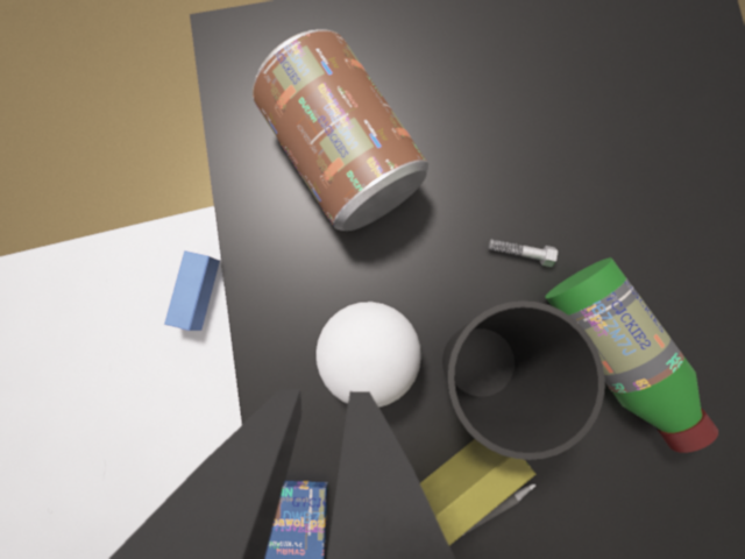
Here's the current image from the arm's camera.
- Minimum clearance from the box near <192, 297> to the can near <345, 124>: 3 inches
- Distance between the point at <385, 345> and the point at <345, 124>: 5 inches
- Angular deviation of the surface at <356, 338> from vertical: 67 degrees
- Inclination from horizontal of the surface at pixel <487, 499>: 0 degrees
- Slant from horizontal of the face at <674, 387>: 3 degrees
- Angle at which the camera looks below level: 84 degrees
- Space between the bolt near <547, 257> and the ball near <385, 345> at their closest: 3 inches
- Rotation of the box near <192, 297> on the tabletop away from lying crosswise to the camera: 77 degrees
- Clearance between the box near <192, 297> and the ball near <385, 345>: 4 inches
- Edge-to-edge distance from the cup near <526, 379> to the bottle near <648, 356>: 1 inch
